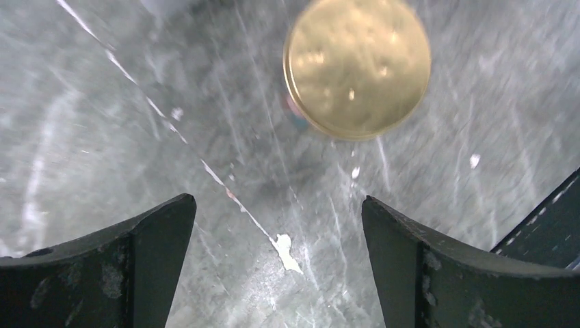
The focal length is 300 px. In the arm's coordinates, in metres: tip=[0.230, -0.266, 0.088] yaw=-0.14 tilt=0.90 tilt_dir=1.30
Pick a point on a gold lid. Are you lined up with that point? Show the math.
Gold lid: pixel (357, 52)
Going straight down, the gripper lands at: (265, 188)
Error right in the picture ≈ 0.044 m
Error up in the picture ≈ 0.080 m
Picture right, in the arm's axes = (cos(yaw), sin(yaw)) = (cos(-0.14), sin(-0.14)) = (0.990, -0.140)
Picture up, in the arm's axes = (-sin(yaw), cos(yaw)) = (0.140, 0.990)
Move = error right × picture right + error up × picture up = 0.044 × (0.990, -0.140) + 0.080 × (0.140, 0.990) = (0.055, 0.073) m
Target = tip + move = (0.230, -0.266) + (0.055, 0.073) = (0.285, -0.193) m
Distance to move = √(0.055² + 0.073²) = 0.091 m
Lined up (within 0.02 m)? 0.091 ≥ 0.02, so no
